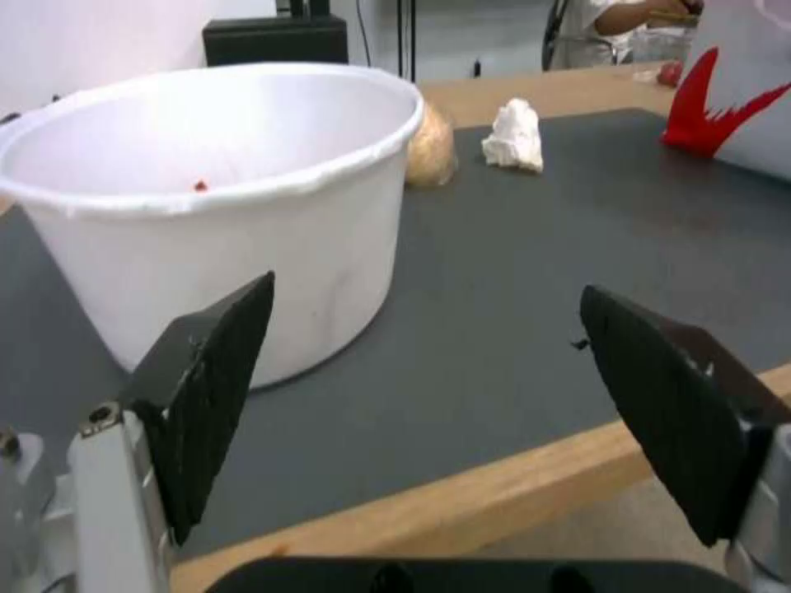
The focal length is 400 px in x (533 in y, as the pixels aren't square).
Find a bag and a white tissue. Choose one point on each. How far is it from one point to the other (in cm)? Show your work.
Bag: pixel (732, 105), depth ≈ 39.8 cm
White tissue: pixel (512, 145), depth ≈ 41.2 cm
Gap in the image plane ≈ 21.8 cm
Depth gap = 41.2 − 39.8 = 1.4 cm
Distance = √(gap in the image plane² + depth gap²) = √(21.8² + 1.4²) = 21.8 cm
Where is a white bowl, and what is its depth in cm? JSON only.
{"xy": [295, 147], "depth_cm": 31.9}
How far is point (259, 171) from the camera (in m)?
0.325
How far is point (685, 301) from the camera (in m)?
0.263
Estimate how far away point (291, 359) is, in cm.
20.6
